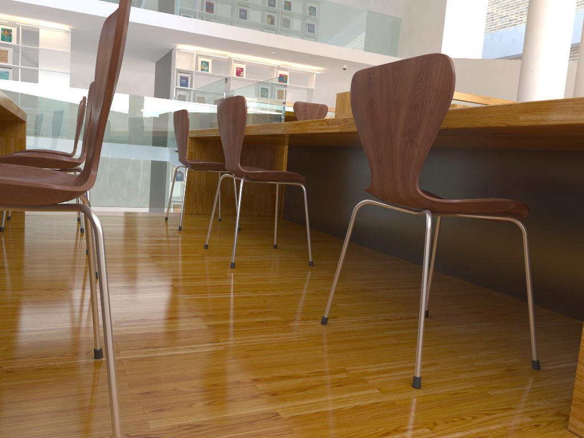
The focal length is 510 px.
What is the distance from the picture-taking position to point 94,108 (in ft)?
3.01

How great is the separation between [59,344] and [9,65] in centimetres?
849

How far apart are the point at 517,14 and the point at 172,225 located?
23.0 ft

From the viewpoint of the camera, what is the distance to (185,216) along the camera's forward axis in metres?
3.56

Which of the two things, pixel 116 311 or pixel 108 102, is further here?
pixel 116 311

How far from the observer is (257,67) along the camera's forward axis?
1073cm

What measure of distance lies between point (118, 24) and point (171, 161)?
308cm

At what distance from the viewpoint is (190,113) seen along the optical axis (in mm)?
3677

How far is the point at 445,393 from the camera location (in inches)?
41.0

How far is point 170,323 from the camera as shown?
134 centimetres

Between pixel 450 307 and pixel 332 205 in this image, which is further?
pixel 332 205

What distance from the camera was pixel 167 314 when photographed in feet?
4.62

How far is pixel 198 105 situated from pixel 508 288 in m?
2.56

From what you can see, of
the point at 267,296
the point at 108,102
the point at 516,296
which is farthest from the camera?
the point at 516,296

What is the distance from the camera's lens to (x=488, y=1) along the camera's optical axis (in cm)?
825

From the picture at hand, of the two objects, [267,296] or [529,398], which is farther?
[267,296]

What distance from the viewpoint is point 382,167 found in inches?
48.7

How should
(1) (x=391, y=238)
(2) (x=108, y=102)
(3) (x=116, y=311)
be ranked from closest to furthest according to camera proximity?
1. (2) (x=108, y=102)
2. (3) (x=116, y=311)
3. (1) (x=391, y=238)

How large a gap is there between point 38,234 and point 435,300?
73.4 inches

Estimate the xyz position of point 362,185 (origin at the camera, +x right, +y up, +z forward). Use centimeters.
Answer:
(40, 19, 288)

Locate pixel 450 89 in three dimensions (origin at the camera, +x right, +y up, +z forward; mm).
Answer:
(317, 258, 1012)

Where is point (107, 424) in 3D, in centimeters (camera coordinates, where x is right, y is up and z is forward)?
(-30, -34, 83)

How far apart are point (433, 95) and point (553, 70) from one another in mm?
4602
